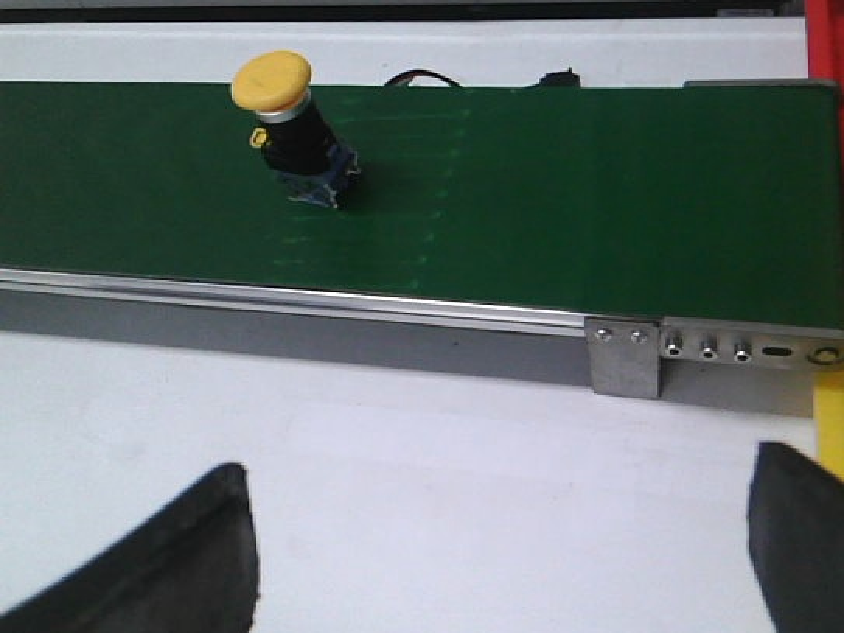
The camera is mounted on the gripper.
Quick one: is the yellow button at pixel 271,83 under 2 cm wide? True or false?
false

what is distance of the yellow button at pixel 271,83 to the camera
about 346 mm

